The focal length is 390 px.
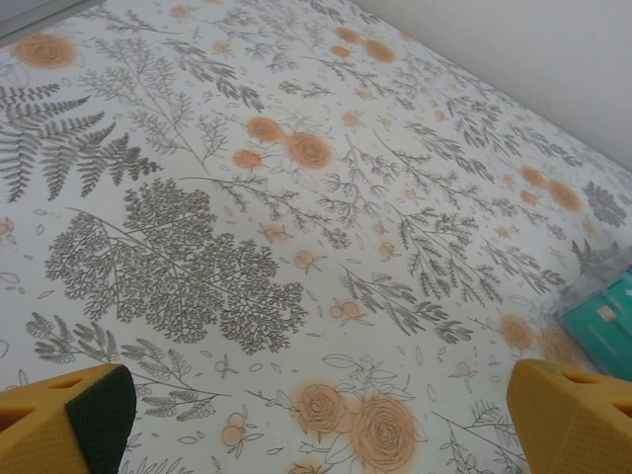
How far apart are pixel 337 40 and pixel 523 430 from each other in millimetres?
436

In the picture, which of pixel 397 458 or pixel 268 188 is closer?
pixel 397 458

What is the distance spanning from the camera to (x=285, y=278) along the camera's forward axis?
0.863 feet

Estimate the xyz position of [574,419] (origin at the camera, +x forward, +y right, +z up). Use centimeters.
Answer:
(7.1, 4.9, -3.4)

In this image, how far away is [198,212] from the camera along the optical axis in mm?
268

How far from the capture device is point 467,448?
243mm

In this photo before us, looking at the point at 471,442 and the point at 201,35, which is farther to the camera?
the point at 201,35

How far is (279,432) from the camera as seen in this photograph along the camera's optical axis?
8.43 inches

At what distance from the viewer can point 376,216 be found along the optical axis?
31.8cm

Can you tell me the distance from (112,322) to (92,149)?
4.97 inches

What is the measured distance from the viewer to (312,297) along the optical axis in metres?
0.26

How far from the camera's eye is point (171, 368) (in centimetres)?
21.3

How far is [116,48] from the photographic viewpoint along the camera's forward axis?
321 millimetres

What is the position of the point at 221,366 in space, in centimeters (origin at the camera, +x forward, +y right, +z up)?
(22.2, -5.2, -7.4)

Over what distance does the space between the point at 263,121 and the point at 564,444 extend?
0.31 m

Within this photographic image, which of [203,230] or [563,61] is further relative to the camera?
[563,61]

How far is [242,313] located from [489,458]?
0.18 m

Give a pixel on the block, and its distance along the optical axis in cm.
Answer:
[604, 318], 29.8 cm
